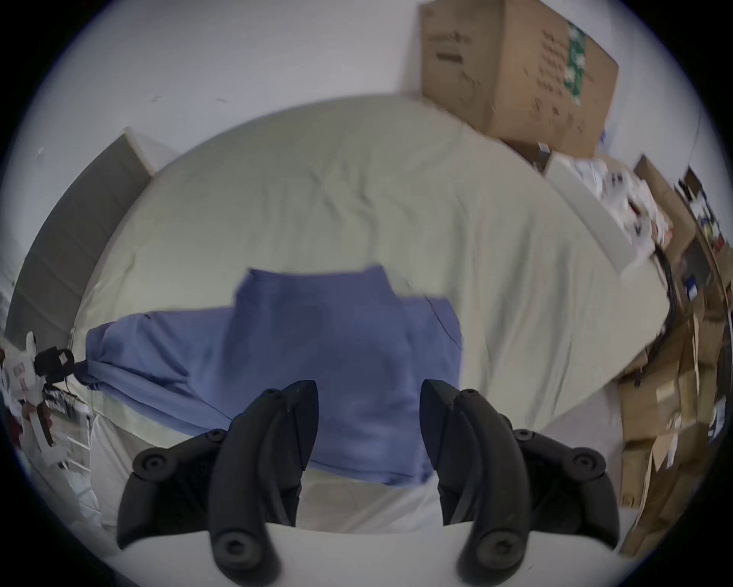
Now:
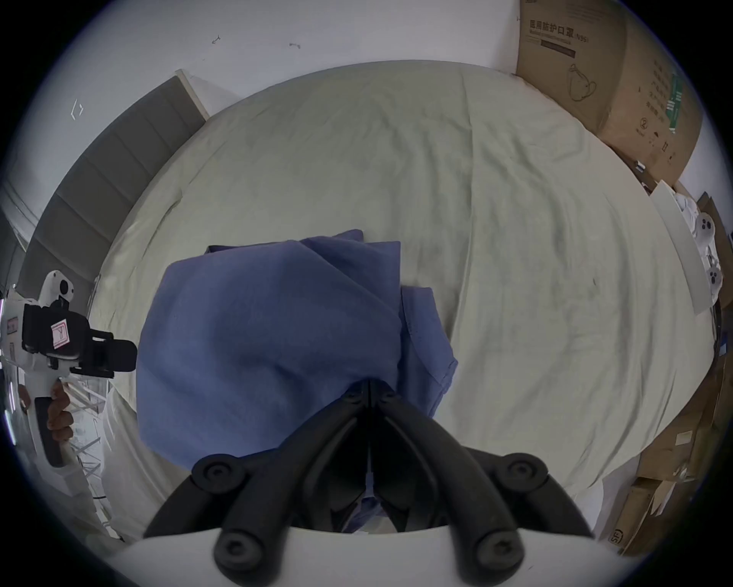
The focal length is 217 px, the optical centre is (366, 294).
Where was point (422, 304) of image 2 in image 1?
[256, 320]
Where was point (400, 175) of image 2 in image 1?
[266, 237]
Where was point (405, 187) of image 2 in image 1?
[267, 245]
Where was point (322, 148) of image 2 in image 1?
[226, 219]
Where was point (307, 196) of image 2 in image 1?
[213, 260]
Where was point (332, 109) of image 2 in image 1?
[240, 178]
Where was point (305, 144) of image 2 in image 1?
[216, 215]
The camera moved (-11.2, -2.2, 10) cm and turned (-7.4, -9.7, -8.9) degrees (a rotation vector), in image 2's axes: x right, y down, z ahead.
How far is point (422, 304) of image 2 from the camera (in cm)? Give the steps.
Same point in image 1: (256, 320)
Lens distortion: too large to triangulate
Estimated depth ≈ 12.5 cm
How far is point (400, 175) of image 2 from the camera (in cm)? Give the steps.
Same point in image 1: (266, 237)
Lens distortion: too large to triangulate
Estimated depth ≈ 19.1 cm
